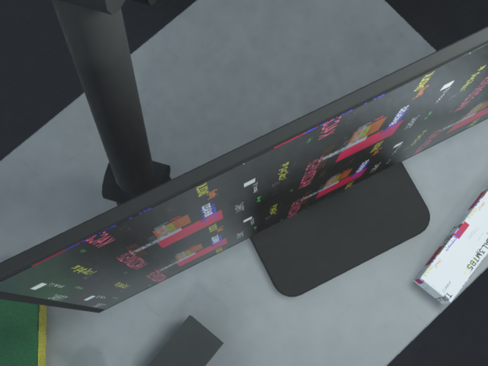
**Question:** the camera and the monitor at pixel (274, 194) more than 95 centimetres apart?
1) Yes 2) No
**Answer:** 2)

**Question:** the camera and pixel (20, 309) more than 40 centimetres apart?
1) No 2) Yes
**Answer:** 2)

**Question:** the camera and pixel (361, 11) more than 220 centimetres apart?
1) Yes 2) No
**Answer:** 2)

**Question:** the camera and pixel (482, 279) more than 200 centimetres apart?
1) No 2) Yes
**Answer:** 1)

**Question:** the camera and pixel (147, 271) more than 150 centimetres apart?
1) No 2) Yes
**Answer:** 1)

